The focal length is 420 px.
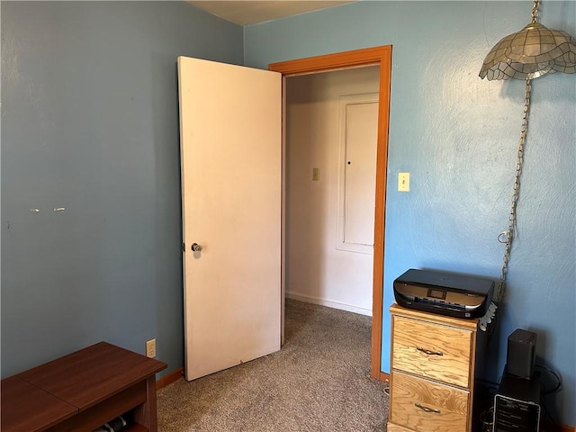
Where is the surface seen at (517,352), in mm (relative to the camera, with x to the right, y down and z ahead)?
(1035, 614, 1893)

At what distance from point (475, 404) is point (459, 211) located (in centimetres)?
95

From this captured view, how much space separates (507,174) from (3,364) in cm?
246

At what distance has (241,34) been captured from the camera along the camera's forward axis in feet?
9.47

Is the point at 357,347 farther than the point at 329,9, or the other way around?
the point at 357,347

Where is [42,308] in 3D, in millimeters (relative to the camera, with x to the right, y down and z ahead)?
(-1100, 414, 1886)

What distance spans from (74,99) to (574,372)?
2.70 meters

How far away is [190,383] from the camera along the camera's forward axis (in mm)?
2520

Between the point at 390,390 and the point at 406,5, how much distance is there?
2.01m

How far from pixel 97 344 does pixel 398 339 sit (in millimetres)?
1470

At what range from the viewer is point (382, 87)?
2.42m

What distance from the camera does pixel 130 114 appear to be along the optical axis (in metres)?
2.19

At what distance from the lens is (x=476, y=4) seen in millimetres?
2100

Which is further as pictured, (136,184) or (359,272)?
(359,272)

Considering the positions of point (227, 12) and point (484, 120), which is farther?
point (227, 12)

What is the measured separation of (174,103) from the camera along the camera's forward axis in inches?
95.1

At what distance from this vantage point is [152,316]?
2410 mm

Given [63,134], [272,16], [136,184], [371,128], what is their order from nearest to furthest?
[63,134] → [136,184] → [272,16] → [371,128]

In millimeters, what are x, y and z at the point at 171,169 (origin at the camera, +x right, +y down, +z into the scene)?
(-675, -268, 2436)

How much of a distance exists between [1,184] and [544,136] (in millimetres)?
2413

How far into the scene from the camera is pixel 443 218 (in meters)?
2.30

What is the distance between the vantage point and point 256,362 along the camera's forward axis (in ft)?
9.21

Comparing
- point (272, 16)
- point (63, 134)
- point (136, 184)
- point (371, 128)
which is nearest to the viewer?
point (63, 134)
